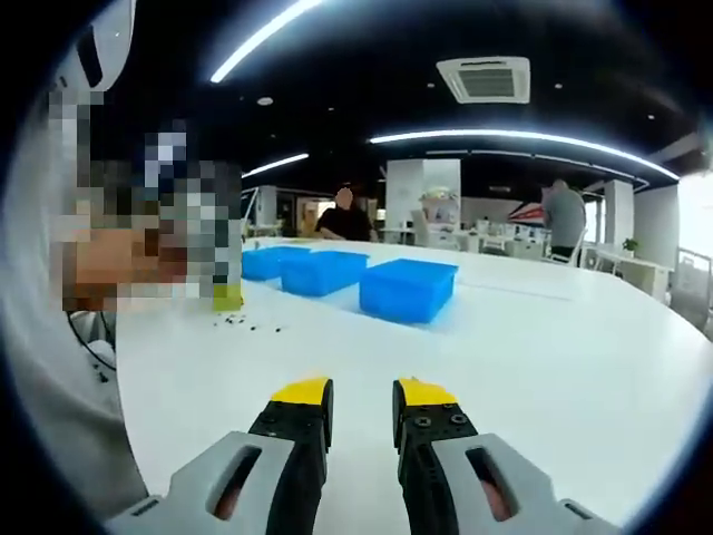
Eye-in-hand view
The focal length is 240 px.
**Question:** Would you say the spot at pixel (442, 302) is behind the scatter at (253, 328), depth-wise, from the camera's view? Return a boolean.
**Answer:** true

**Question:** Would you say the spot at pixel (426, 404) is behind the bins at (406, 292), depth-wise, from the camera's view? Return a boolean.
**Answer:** false

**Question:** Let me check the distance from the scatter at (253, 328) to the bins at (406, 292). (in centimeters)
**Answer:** Roughly 20.0cm.

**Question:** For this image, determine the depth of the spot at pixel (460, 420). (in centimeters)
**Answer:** Depth: 6.7cm.

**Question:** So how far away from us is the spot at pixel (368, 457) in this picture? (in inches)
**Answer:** Roughly 4.1in from the viewpoint.

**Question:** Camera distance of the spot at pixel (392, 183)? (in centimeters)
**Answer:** That's 466.3cm.

